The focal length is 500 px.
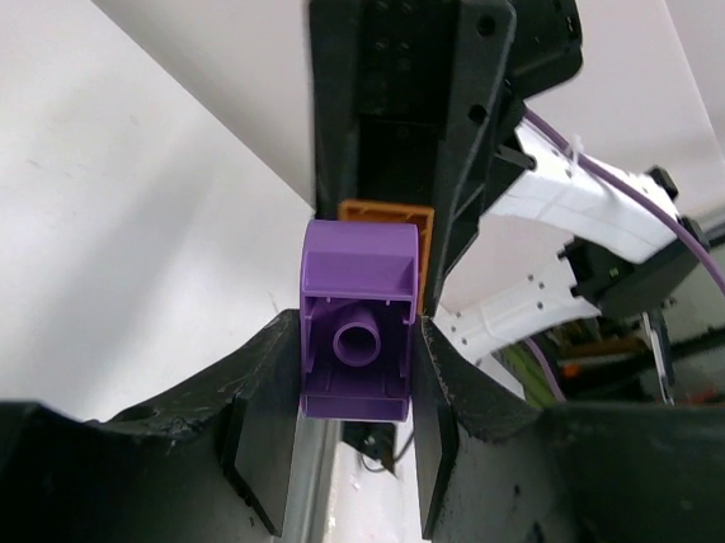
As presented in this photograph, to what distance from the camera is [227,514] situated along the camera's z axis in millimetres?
75

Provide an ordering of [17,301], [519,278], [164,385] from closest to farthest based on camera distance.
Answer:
[17,301], [164,385], [519,278]

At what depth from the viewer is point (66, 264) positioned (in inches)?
17.87

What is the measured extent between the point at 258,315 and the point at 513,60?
0.437 meters

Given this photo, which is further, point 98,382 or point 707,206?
point 707,206

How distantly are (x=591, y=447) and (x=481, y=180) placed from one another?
208mm

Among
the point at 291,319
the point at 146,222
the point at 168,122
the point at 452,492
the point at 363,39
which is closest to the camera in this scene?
the point at 452,492

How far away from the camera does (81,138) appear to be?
0.525 metres

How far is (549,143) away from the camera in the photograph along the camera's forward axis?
1.249 feet

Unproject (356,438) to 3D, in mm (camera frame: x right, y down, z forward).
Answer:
(-8, 215, 642)

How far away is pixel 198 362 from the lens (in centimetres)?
51.9

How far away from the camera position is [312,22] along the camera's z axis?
199 millimetres

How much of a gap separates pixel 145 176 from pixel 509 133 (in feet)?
1.381

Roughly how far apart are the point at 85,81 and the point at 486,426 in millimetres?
636

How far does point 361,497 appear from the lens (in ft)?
1.999

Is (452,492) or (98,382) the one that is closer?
(452,492)

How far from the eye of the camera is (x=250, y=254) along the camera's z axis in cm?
65.4

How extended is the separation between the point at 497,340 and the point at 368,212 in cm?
43.9

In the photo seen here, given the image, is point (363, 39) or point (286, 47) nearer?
point (363, 39)

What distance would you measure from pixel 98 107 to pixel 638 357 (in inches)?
165.80

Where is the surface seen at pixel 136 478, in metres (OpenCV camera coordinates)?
(-0.023, 0.021, 0.051)

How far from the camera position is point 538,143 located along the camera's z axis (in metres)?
0.370

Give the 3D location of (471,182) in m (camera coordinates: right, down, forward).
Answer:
(0.049, -0.040, 0.224)
